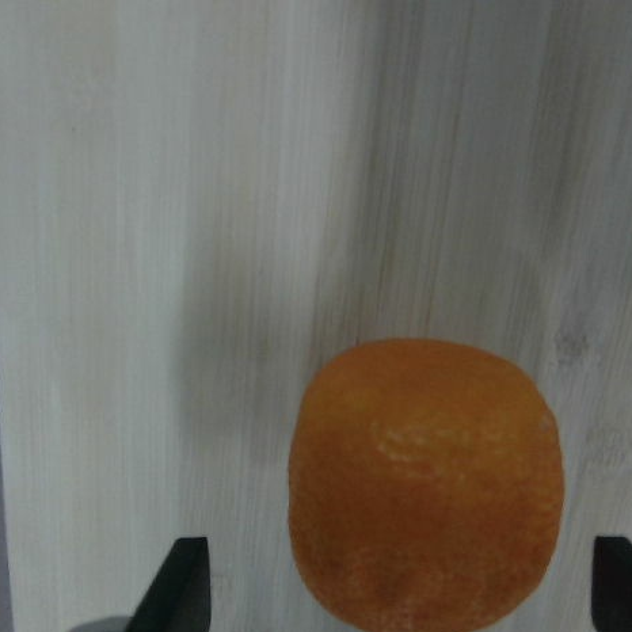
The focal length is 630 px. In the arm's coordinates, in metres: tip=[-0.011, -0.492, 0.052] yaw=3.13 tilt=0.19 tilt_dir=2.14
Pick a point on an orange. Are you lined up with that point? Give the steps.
Orange: pixel (426, 464)
Going straight down, the gripper lands at: (395, 553)
Offset right in the image ~ 0.004 m
Offset up in the image ~ 0.034 m
Image right, in the arm's axes = (cos(yaw), sin(yaw)) = (cos(3.13), sin(3.13)) = (-1.000, 0.012)
Image up, in the arm's axes = (-sin(yaw), cos(yaw)) = (-0.012, -1.000)
Move = offset right * image right + offset up * image up = 0.004 * (-1.000, 0.012) + 0.034 * (-0.012, -1.000) = (-0.004, -0.034) m
Target = tip + move = (-0.011, -0.492) + (-0.004, -0.034) = (-0.015, -0.526) m
Distance to move = sqrt((-0.004)**2 + (-0.034)**2) = 0.034 m
Lined up (within 0.02 m)? 0.034 >= 0.02, so no
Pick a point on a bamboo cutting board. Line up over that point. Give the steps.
Bamboo cutting board: pixel (239, 190)
Going straight down, the gripper lands at: (395, 553)
Offset right in the image ~ -0.036 m
Offset up in the image ~ 0.090 m
Image right, in the arm's axes = (cos(yaw), sin(yaw)) = (cos(3.13), sin(3.13)) = (-1.000, 0.012)
Image up, in the arm's axes = (-sin(yaw), cos(yaw)) = (-0.012, -1.000)
Move = offset right * image right + offset up * image up = -0.036 * (-1.000, 0.012) + 0.090 * (-0.012, -1.000) = (0.035, -0.090) m
Target = tip + move = (-0.011, -0.492) + (0.035, -0.090) = (0.024, -0.582) m
Distance to move = sqrt(0.035**2 + (-0.090)**2) = 0.097 m
Lined up before the move (within 0.02 m)? 0.097 >= 0.02, so no
